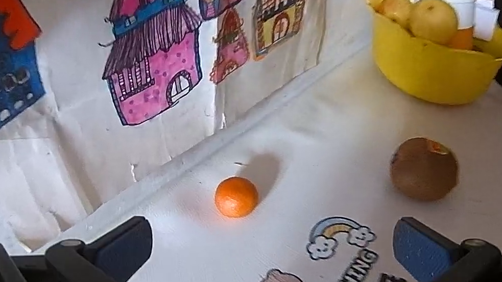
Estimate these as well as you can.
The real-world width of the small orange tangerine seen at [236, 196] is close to 3.5 cm.
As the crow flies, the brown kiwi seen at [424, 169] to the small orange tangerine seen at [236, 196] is 15.7 cm.
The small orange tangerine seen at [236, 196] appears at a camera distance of 28.3 cm.
